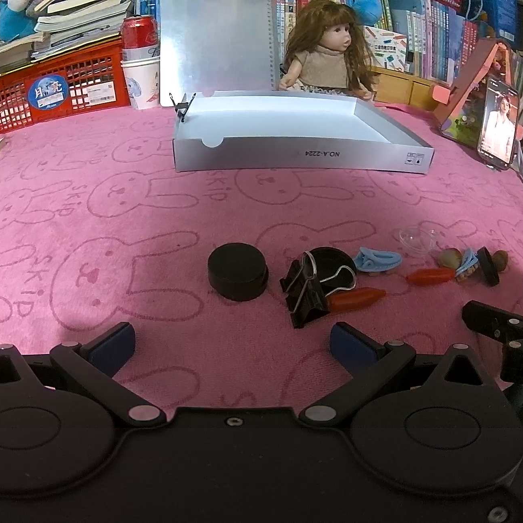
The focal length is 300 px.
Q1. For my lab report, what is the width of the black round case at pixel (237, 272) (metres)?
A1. That'd be about 0.034 metres.

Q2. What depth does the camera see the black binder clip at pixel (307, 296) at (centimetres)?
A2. Around 15.6 centimetres.

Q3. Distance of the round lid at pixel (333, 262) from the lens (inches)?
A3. Looks like 7.3 inches.

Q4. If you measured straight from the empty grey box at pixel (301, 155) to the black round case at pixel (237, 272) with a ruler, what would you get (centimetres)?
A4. They're about 17.2 centimetres apart.

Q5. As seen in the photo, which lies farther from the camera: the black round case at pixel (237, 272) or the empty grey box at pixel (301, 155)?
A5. The empty grey box, I'd say.

